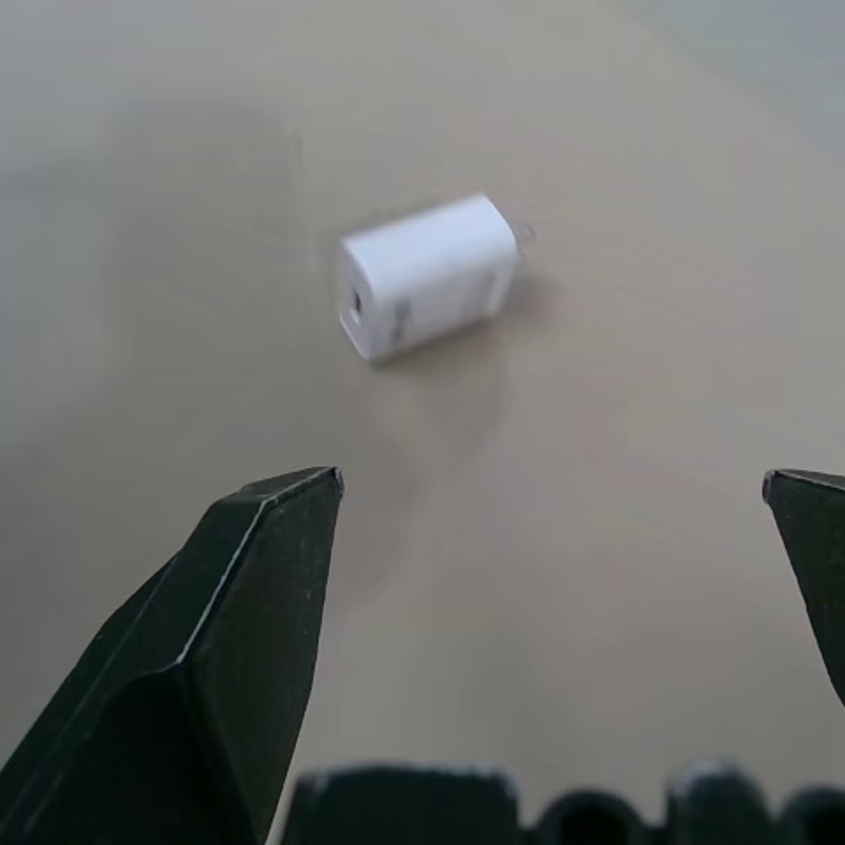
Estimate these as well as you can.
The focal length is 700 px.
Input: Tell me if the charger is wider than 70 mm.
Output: no
